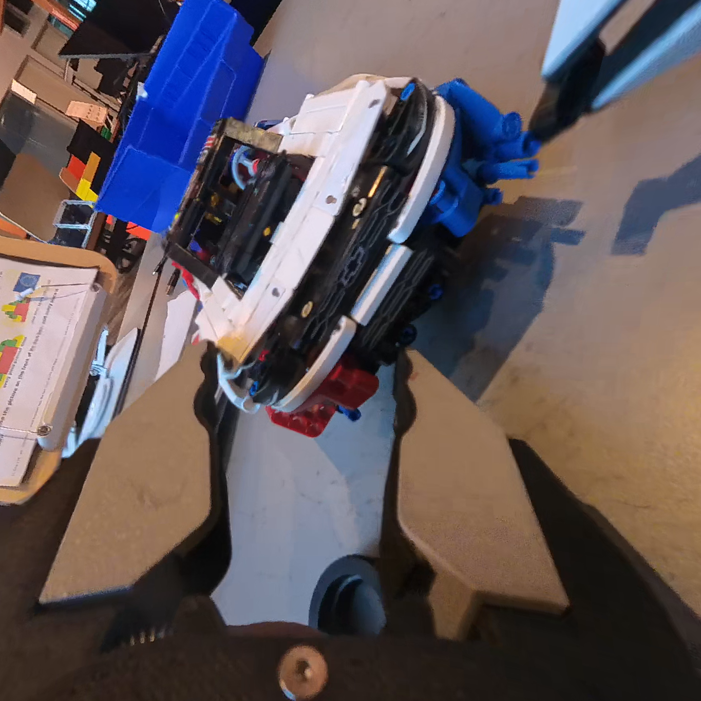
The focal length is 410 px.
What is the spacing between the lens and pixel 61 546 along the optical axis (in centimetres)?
6.1

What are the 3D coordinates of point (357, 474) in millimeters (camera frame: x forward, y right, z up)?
(169, 2, -53)

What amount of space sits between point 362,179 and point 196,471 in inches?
3.66

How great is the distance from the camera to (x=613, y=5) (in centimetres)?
9.6

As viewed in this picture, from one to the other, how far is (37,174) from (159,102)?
1.532 meters

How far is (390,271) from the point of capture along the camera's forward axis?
0.118 meters

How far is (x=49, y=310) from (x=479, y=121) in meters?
0.534

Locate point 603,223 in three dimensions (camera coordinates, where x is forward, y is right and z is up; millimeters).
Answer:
(139, 75, 37)

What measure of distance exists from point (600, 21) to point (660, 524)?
10.9cm

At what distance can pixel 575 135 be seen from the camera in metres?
0.159

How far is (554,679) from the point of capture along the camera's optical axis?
0.052 m

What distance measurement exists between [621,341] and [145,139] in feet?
2.600

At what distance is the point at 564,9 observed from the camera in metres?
0.103

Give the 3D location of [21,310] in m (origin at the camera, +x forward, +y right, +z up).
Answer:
(0.468, -0.401, 0.046)

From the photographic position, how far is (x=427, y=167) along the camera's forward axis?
114 millimetres

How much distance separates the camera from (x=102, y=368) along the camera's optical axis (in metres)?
0.609

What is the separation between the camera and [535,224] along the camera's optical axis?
156mm
